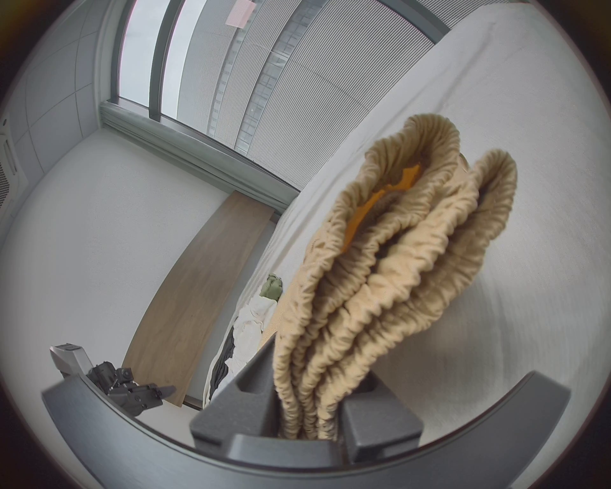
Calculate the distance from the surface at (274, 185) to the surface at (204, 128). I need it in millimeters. 781 millimeters
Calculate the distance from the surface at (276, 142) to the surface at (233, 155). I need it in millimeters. 390 millimeters
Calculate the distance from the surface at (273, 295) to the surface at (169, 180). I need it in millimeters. 1416 millimeters
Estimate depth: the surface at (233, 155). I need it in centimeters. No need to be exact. 115 centimeters
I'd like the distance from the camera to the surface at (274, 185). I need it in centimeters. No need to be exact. 118 centimeters
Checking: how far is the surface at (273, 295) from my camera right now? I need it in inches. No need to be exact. 15 inches
